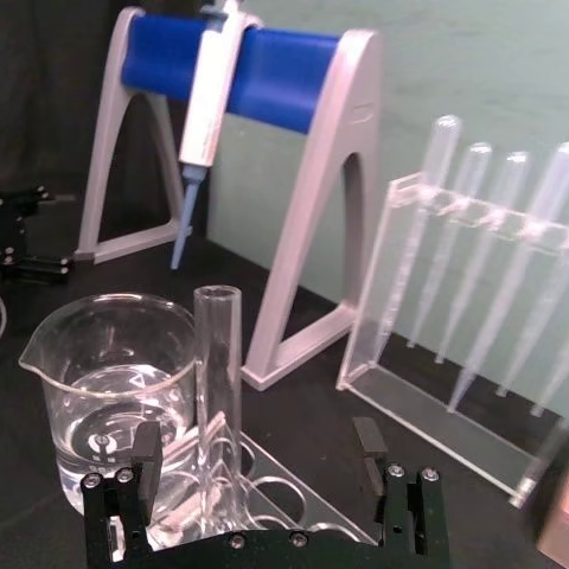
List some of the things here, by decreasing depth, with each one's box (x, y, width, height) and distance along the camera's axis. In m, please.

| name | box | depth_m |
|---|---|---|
| white pipette | [171, 0, 90, 270] | 0.361 |
| glass beaker | [19, 294, 175, 218] | 0.324 |
| blue pipette stand | [76, 8, 307, 382] | 0.323 |
| clear plastic pipette | [372, 115, 89, 245] | 0.298 |
| clear plastic pipette | [407, 142, 85, 205] | 0.298 |
| clear plastic pipette | [435, 152, 94, 211] | 0.280 |

